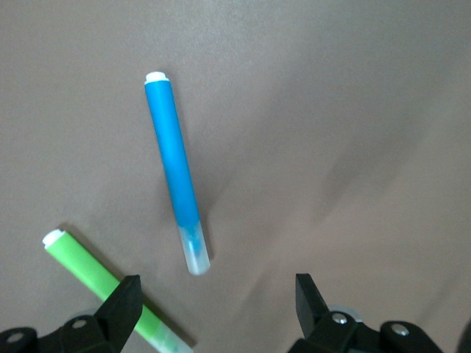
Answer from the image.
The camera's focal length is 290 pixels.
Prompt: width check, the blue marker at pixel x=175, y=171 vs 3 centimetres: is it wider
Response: No.

